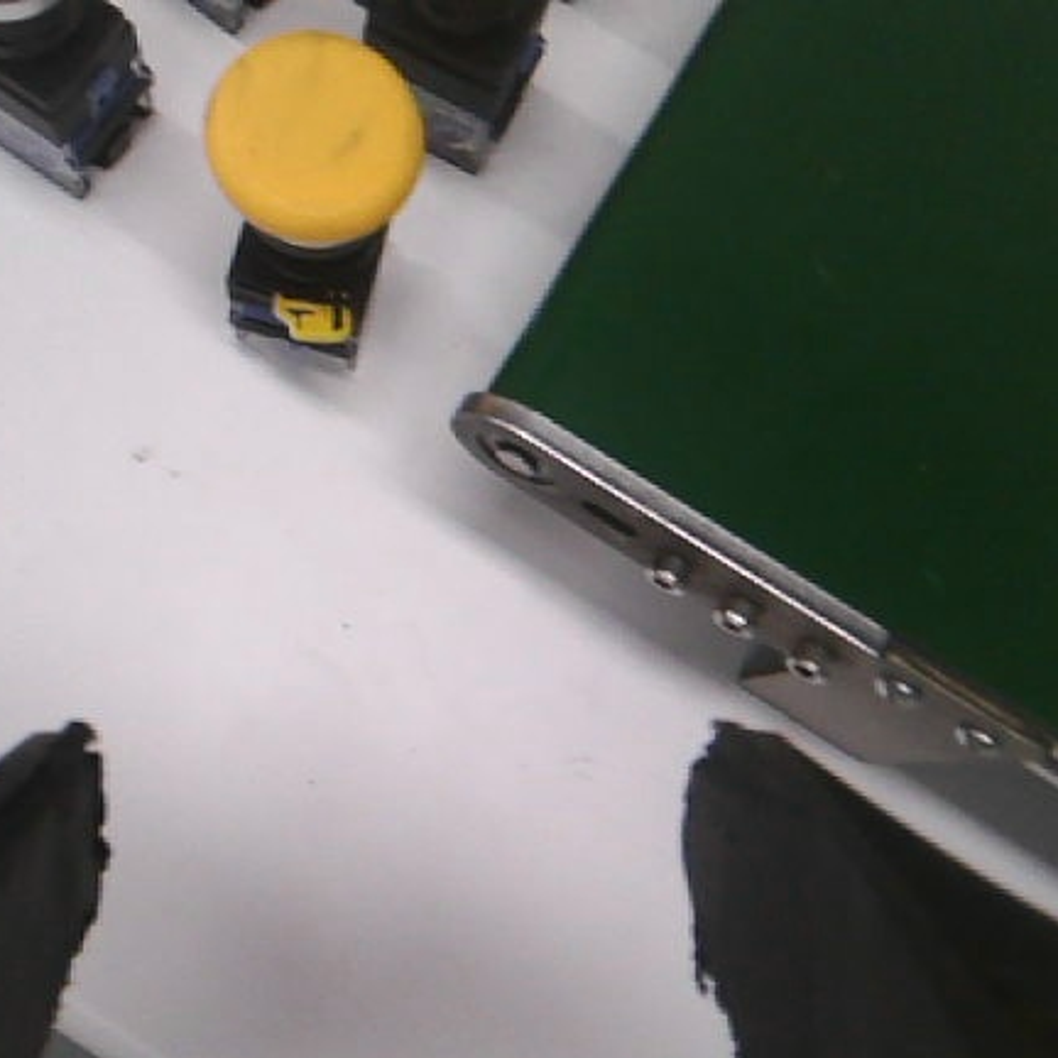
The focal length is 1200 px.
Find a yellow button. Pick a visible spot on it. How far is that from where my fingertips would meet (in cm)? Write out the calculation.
Where the fingertips would meet: at (394, 881), depth: about 11.6 cm
Yellow button: at (312, 121), depth: about 21.1 cm
Forward = object depth - fingertip depth = 21.1 - 11.6 = 9.5 cm
Right of the fingertips: about -1.5 cm
Down from the fingertips: about -10.6 cm
Total distance = sqrt(forward^2 + right^2 + down^2) = sqrt(9.5^2 + (-1.5)^2 + (-10.6)^2) = 14.3 cm
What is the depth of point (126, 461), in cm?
27.4
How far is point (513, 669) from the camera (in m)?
0.273
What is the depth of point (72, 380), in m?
0.276
